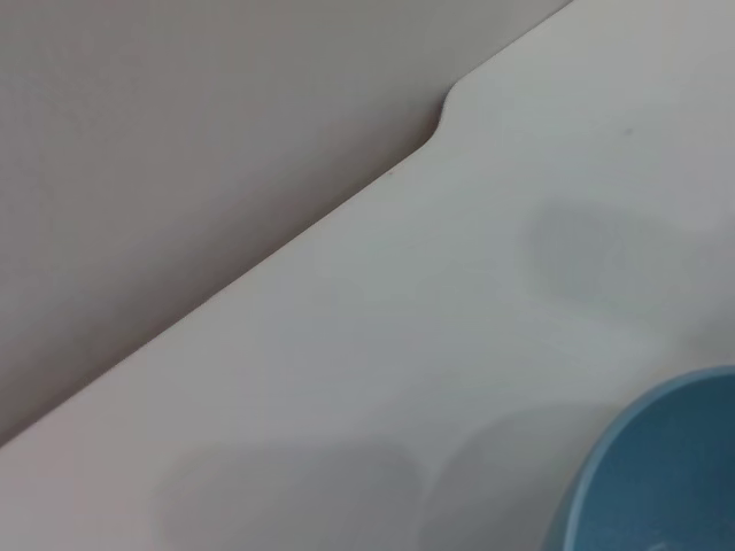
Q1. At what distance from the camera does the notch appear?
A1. 42.2 cm

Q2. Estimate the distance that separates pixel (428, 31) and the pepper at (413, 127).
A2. pepper not visible

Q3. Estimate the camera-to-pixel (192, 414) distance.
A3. 31.1 cm

